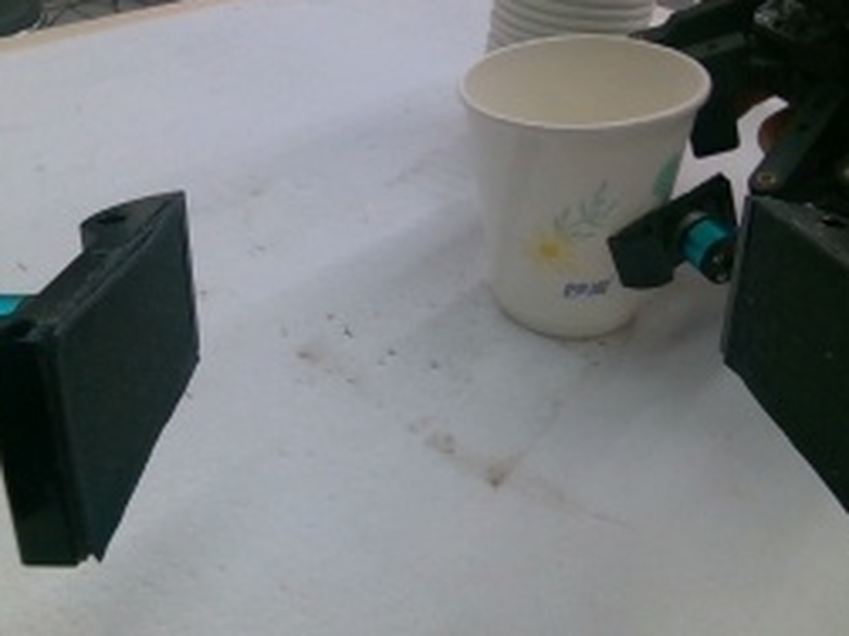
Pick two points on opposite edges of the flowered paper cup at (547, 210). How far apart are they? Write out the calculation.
Actual size ≈ 10.1 cm
Endpoints: (515, 319), (599, 40)
Apparent size = √((599 - 515)² + (319 - 40)²) = 291 px
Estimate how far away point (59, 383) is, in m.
0.07
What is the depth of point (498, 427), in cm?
21.2
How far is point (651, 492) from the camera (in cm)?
19.8
